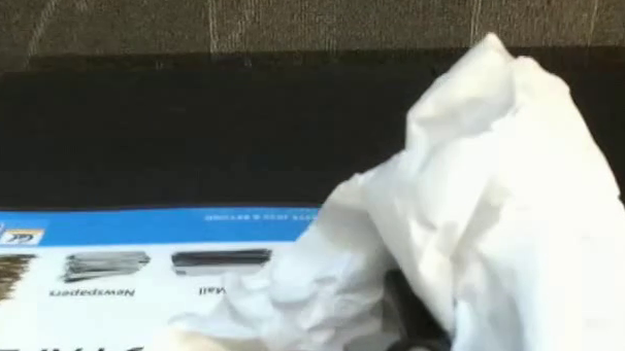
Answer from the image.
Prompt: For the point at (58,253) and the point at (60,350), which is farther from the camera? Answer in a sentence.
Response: The point at (58,253) is further away.

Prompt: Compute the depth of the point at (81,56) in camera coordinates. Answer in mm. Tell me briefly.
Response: Around 901 mm.

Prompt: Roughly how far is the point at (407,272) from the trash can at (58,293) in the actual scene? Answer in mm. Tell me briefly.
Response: approx 316 mm

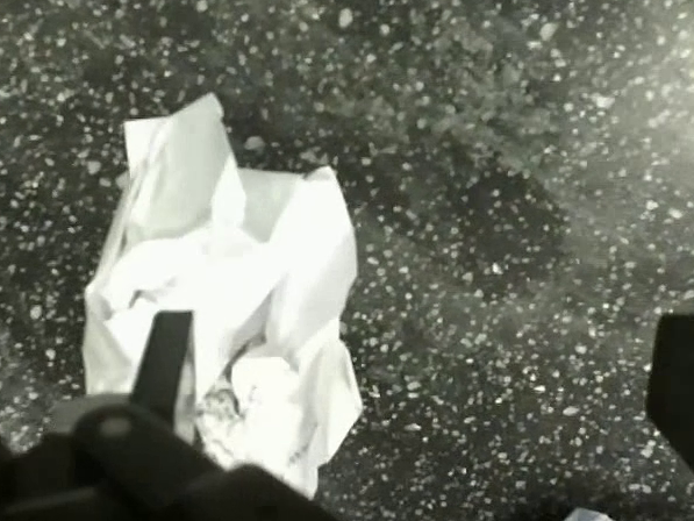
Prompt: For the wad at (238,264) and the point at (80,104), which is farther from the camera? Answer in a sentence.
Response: The point at (80,104) is further away.

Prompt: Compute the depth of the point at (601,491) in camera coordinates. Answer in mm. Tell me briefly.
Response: Around 267 mm.

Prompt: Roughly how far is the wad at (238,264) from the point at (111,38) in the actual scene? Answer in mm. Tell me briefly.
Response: approx 79 mm

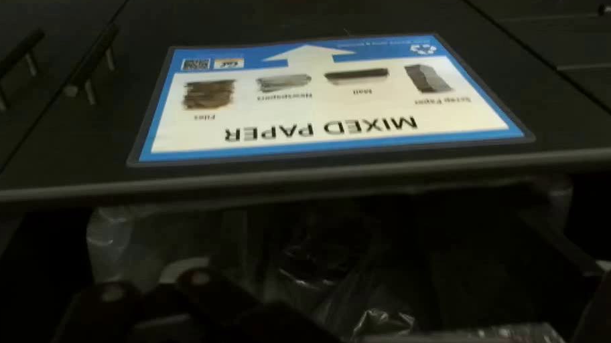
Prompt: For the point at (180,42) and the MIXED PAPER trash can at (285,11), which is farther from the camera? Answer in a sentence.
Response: The MIXED PAPER trash can at (285,11) is further away.

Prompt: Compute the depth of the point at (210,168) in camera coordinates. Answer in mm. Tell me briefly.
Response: Around 339 mm.

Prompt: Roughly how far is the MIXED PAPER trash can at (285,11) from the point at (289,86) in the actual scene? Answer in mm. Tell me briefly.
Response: approx 223 mm

